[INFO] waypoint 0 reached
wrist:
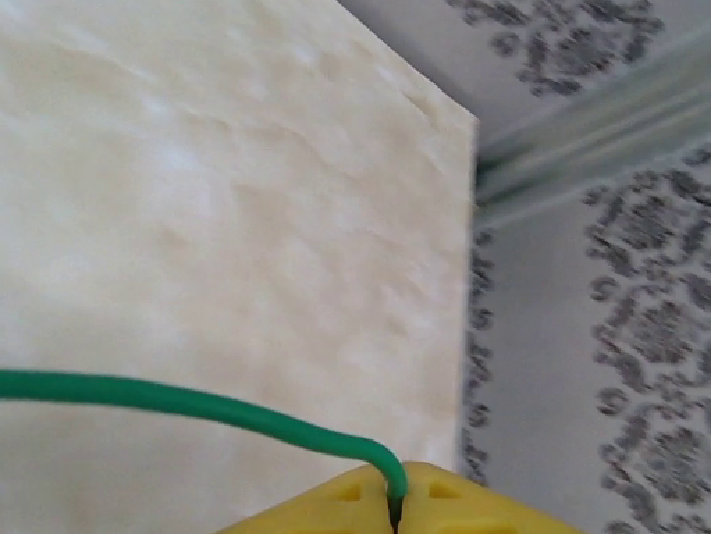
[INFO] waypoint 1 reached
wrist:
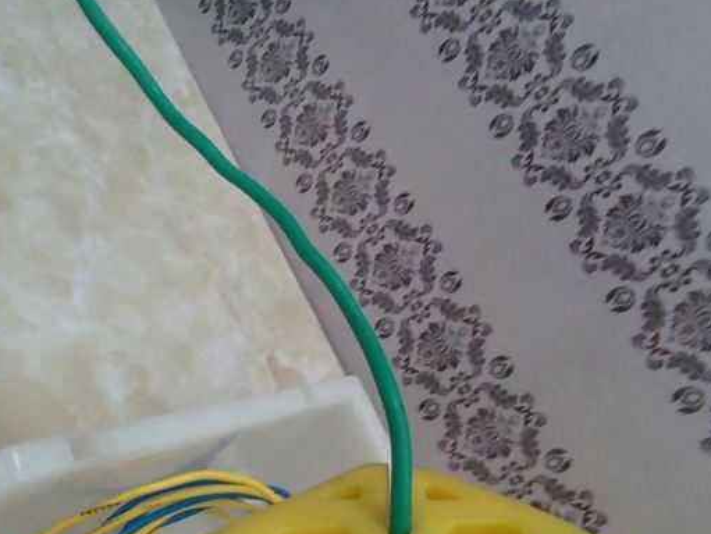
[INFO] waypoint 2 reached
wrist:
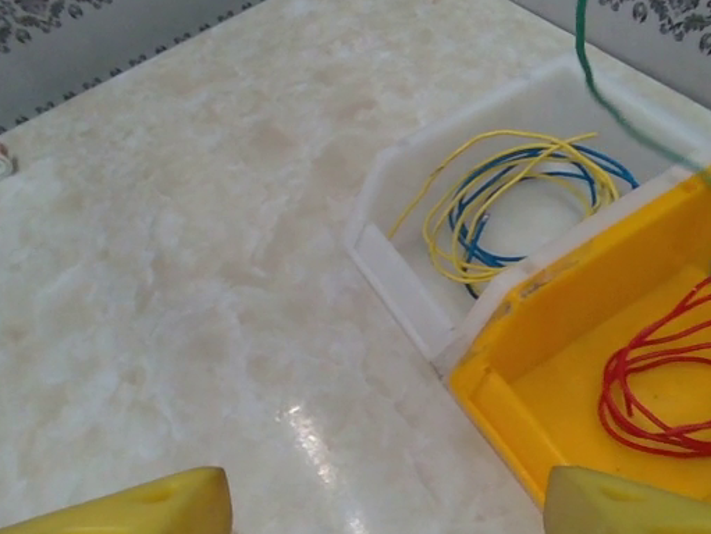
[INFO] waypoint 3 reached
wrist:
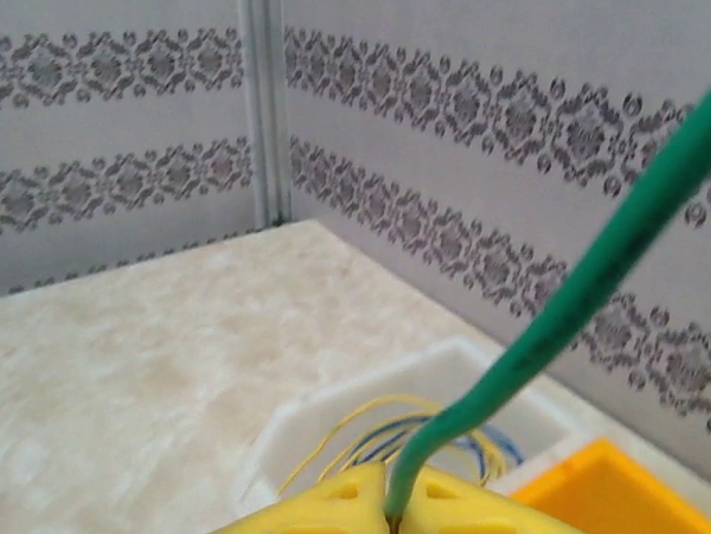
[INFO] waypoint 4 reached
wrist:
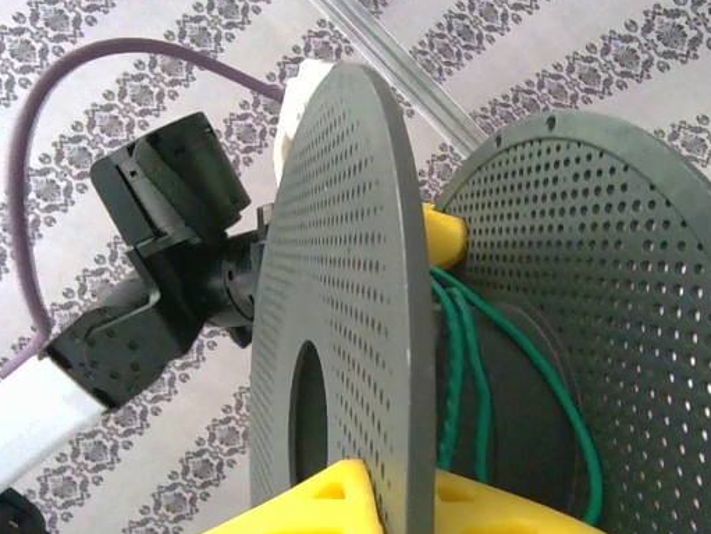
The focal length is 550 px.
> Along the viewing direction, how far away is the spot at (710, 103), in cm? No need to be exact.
56 cm
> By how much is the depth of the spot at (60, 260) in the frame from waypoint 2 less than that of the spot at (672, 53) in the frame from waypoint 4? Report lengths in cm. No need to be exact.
10 cm
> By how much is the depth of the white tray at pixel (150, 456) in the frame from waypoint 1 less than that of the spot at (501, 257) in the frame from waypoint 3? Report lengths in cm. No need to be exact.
33 cm
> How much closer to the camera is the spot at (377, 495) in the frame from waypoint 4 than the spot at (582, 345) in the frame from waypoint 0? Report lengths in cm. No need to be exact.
19 cm
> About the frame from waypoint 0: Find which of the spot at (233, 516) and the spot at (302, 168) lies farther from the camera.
the spot at (302, 168)
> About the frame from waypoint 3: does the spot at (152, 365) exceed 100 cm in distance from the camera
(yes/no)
no
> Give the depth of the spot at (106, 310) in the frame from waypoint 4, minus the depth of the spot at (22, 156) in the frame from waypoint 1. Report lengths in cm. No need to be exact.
4 cm
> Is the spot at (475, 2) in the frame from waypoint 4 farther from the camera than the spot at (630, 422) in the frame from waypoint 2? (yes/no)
yes
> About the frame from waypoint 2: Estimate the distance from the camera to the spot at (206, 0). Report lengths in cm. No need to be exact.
68 cm
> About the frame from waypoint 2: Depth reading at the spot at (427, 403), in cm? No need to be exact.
31 cm
